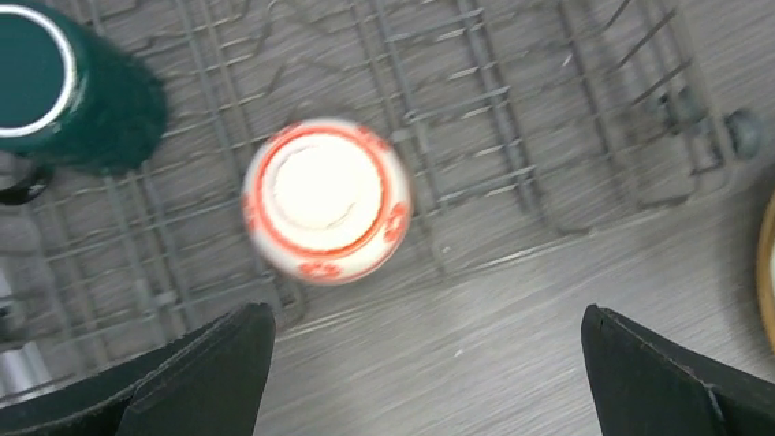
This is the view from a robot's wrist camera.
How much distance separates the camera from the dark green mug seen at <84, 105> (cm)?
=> 28.5 centimeters
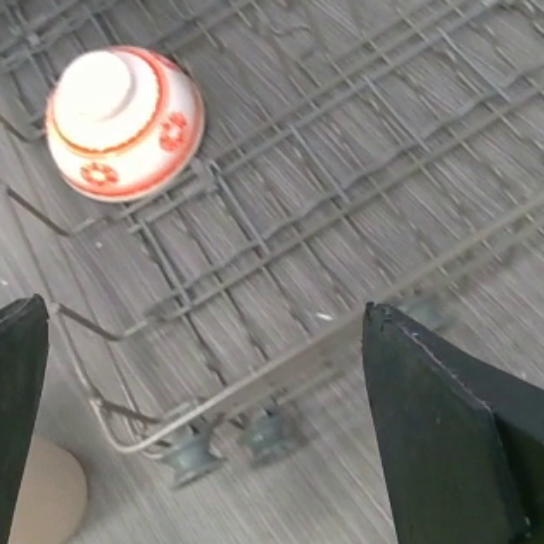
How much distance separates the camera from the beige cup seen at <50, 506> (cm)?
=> 34.3 centimeters
